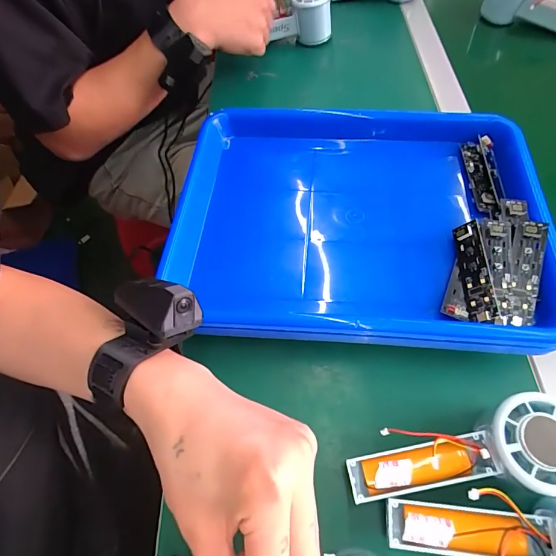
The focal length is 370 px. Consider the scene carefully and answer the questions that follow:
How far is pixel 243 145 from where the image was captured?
0.415 metres

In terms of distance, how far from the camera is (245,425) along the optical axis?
205 millimetres

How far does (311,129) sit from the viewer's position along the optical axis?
400 mm

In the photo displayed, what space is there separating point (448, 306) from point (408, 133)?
0.677 feet

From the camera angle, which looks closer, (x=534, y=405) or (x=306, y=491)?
(x=306, y=491)

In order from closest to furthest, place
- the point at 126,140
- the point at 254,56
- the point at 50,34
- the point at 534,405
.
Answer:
the point at 534,405 < the point at 50,34 < the point at 254,56 < the point at 126,140

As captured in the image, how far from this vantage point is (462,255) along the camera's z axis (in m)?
0.311

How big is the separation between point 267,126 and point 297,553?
37.8cm

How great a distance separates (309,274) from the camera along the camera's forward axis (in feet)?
1.056

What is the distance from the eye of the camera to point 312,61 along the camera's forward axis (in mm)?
555

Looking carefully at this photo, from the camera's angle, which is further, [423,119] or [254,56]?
[254,56]

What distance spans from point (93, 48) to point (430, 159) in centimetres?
42.2

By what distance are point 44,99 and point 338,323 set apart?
412 millimetres

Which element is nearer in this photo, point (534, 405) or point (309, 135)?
point (534, 405)

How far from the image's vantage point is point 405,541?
0.233 m

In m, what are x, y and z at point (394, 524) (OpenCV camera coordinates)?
(0.075, 0.157, 0.238)

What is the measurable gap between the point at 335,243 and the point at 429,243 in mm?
86

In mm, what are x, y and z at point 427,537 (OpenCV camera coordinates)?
(93, 160, 231)

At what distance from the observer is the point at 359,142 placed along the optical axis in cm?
40.1

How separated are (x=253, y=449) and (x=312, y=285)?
0.162 meters

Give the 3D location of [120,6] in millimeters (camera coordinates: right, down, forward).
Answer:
(-231, -400, 532)

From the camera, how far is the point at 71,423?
0.344 m

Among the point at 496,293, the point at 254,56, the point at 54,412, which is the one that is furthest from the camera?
the point at 254,56
